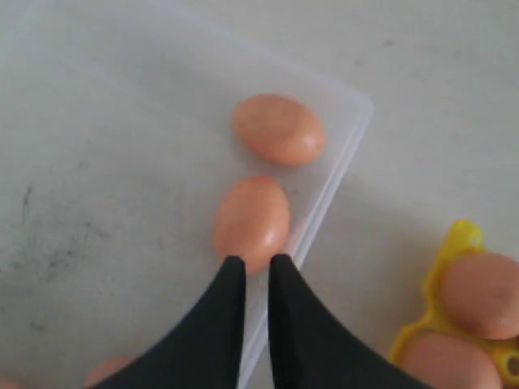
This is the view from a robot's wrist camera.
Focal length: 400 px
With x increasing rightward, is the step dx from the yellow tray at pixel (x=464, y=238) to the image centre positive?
no
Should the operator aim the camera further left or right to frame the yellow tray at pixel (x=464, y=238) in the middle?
right
